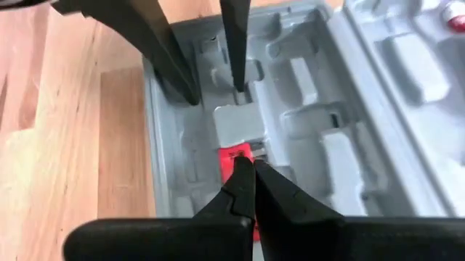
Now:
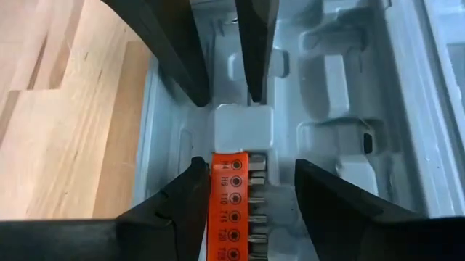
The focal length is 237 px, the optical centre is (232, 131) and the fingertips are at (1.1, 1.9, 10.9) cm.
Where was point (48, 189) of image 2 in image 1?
[39, 229]
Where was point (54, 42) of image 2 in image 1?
[17, 82]
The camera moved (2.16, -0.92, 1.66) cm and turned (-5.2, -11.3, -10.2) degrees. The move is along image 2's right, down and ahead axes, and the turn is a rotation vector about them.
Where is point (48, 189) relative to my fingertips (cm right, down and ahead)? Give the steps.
Same point in image 1: (39, 229)
Lens distortion: small
With the camera's turn undone = (39, 229) rotated by (5.2, 11.3, 10.2) degrees = (100, 168)
Disparity in x = 100 - 48 = 52 px
Pixels from centre = 100 - 232 = -132 px
Depth = (focal length · move right - pixels from centre · move ahead) / disparity = (237 · 2.16 - (-132) · 1.66) / 52 = (511.92 - (-219.12)) / 52 = 731.04 / 52 = 14.1 cm
Right of the camera ≈ -11.1 cm
Down from the camera ≈ 3.5 cm
Offset = (right, down, depth) - fingertips = (-11.1, 3.5, 14.1) - (1.1, 1.9, 10.9) = (-12.2, 1.6, 3.2) cm
Would closing now pinch that exact spot? no
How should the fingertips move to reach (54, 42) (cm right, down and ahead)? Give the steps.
Same point in image 1: (17, 82)
Lens distortion: small
With the camera's turn undone = (17, 82) rotated by (5.2, 11.3, 10.2) degrees = (97, 38)
Disparity in x = 97 - 54 = 43 px
Pixels from centre = 97 - 232 = -135 px
Depth = (focal length · move right - pixels from centre · move ahead) / disparity = (237 · 2.16 - (-135) · 1.66) / 43 = (511.92 - (-224.1)) / 43 = 736.02 / 43 = 17.1 cm
Right of the camera ≈ -13.1 cm
Down from the camera ≈ -6.5 cm
Offset = (right, down, depth) - fingertips = (-13.1, -6.5, 17.1) - (1.1, 1.9, 10.9) = (-14.2, -8.4, 6.2) cm
Would closing now pinch that exact spot? no
